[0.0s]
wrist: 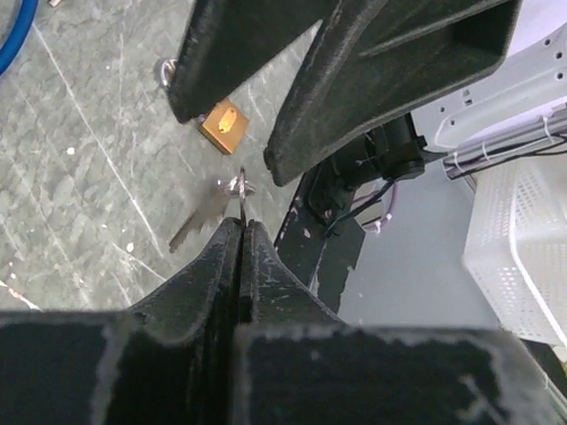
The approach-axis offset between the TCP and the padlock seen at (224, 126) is 29.0 centimeters.
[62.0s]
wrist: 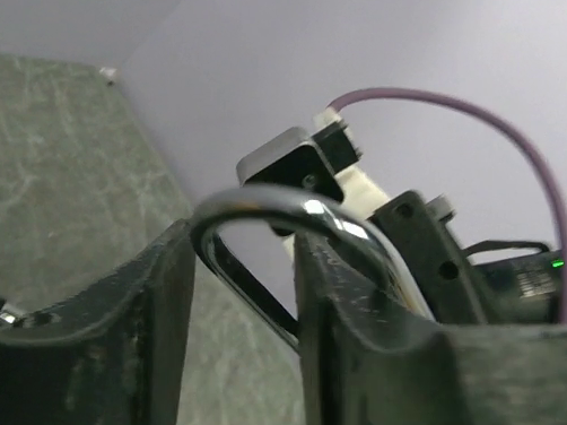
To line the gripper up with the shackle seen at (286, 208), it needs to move 1.2 centimeters to the right.
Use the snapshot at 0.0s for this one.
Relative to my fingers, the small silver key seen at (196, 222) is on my left.
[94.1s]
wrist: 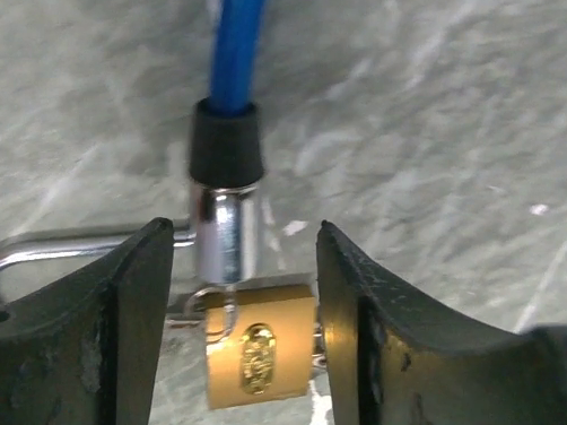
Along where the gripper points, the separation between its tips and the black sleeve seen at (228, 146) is 1.5 centimeters.
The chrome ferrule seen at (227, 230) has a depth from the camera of 15.5 centimeters.
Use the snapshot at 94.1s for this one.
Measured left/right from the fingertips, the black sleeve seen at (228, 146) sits 0.5 centimeters to the left.
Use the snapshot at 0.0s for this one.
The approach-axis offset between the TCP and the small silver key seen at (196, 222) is 17.9 centimeters.
